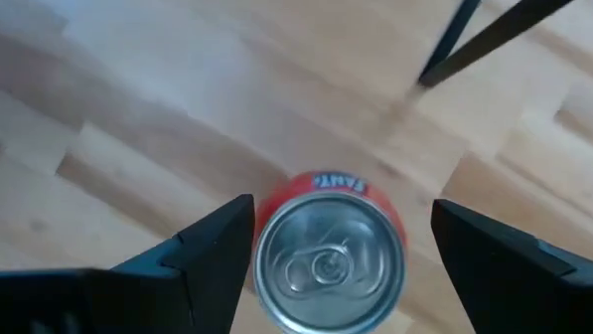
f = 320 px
Is the thin dark post at (479, 45) higher or lower than the gripper's aim point in the wrist camera, and by what distance? 5.1 centimetres up.
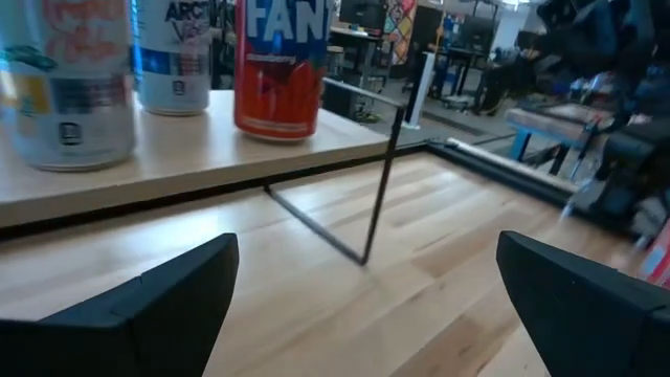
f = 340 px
Is the red Fanta can at (283, 25) higher or lower than the gripper's aim point in the wrist camera, and by what distance? 8.1 centimetres up.
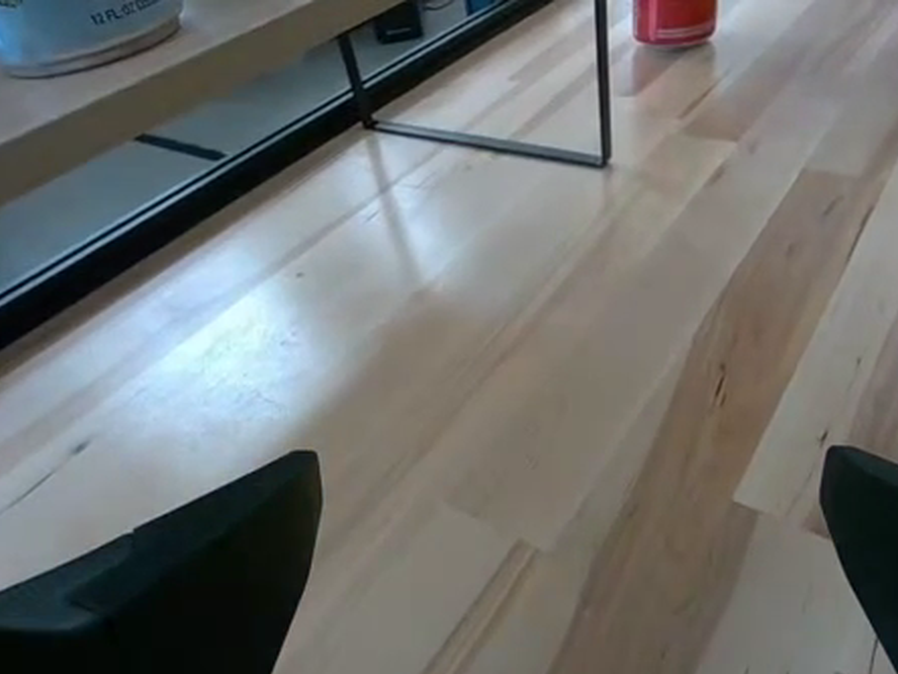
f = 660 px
Is the can at (43, 37) higher or lower than the gripper's aim point in the wrist camera, and by what distance? 7.9 centimetres up.
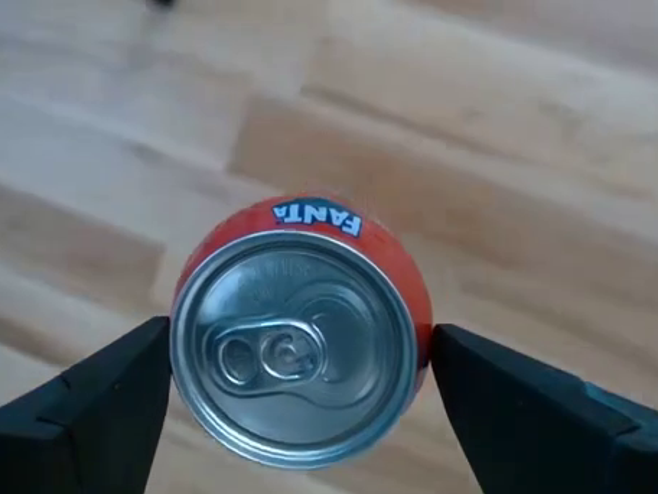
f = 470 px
Is the can at (300, 312) higher or lower than the gripper's aim point in the wrist camera, and by what distance? 1.0 centimetres up.
